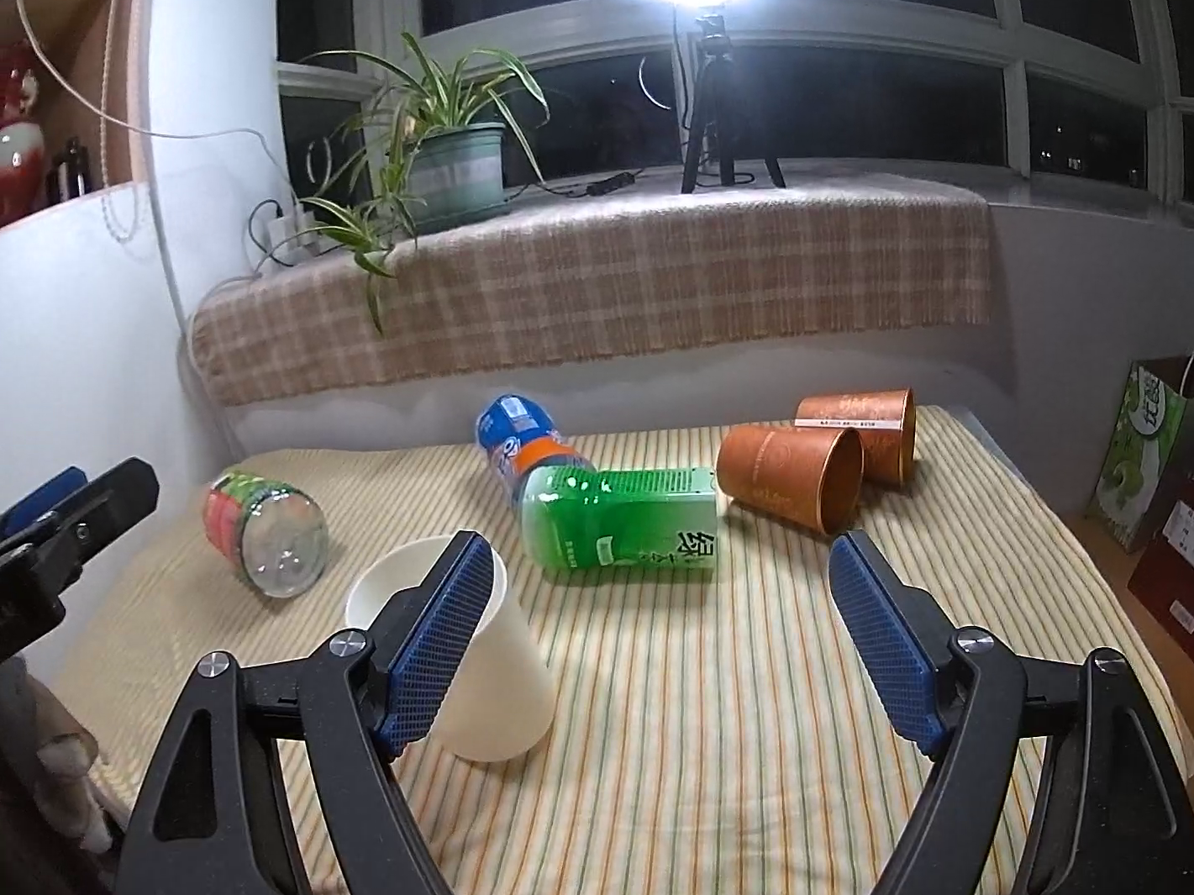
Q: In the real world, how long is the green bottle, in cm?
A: ~11.4 cm
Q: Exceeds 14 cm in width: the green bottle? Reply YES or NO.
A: NO
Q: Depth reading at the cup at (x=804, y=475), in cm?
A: ~29.9 cm
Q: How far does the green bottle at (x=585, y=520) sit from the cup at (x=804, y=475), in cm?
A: ~13.2 cm
